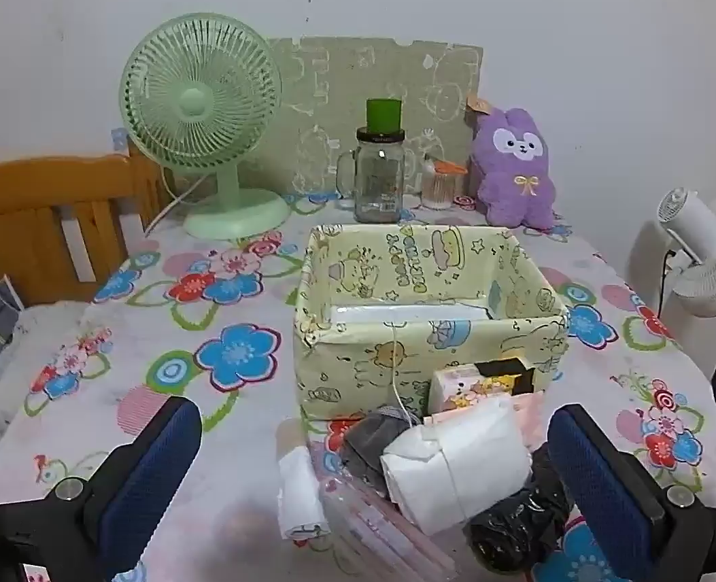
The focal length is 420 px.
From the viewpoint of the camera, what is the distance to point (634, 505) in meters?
0.061

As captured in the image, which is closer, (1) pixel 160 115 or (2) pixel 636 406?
(2) pixel 636 406

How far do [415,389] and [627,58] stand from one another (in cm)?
78.2

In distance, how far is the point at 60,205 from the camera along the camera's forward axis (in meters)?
0.714

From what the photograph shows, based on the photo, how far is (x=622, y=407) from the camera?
316 millimetres

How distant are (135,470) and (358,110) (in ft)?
2.297

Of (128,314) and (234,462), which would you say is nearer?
(234,462)

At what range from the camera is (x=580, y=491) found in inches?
3.29

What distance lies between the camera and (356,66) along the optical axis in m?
0.635

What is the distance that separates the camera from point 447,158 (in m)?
0.727

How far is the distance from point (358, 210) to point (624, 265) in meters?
0.680

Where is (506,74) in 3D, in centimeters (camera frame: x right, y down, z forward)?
(26.3, -38.6, 64.1)

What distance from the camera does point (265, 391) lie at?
34.8cm

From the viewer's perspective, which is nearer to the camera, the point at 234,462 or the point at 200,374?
the point at 234,462

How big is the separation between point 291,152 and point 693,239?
80.0 centimetres

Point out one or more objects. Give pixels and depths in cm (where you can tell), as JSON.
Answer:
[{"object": "cartoon-print pack", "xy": [470, 388], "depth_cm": 25.9}, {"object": "box", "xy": [430, 323]}]

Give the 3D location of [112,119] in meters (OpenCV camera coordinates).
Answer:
(-0.467, -0.320, 0.645)

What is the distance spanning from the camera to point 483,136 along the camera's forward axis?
2.115 ft
